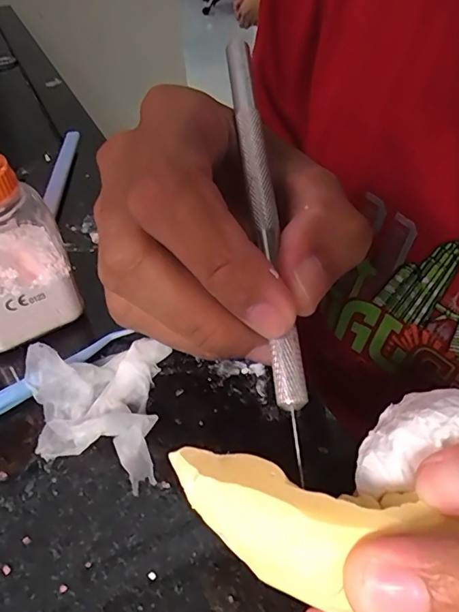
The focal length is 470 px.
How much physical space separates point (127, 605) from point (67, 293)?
107 mm

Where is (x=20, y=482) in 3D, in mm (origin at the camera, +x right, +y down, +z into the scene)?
(-63, 53, 143)

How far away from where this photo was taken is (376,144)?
0.23 meters

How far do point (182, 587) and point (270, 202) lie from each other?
10.5 cm

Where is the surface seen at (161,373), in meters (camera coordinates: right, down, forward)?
(-0.025, 0.024, 0.172)

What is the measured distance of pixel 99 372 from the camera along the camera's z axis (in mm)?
167

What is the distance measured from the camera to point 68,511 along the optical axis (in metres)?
0.14

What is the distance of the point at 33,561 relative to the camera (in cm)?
12.7

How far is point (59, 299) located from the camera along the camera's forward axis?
0.18 m

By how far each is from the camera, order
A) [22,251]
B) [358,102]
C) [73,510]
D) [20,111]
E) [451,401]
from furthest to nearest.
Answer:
[20,111] → [358,102] → [22,251] → [73,510] → [451,401]

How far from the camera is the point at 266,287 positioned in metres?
0.11

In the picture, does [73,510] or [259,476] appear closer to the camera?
[259,476]

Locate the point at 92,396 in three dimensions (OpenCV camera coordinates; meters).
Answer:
(-0.047, 0.031, 0.163)

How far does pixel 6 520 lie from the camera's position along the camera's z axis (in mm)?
135

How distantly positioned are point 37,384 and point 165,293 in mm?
72

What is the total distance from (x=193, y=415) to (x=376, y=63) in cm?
17.6

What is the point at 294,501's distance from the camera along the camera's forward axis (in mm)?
92

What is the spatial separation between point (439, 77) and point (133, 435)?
181mm

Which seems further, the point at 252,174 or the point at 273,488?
the point at 252,174

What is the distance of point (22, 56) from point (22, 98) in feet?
0.26

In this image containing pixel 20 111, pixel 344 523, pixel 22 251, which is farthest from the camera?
pixel 20 111

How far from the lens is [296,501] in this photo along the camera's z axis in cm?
9.2
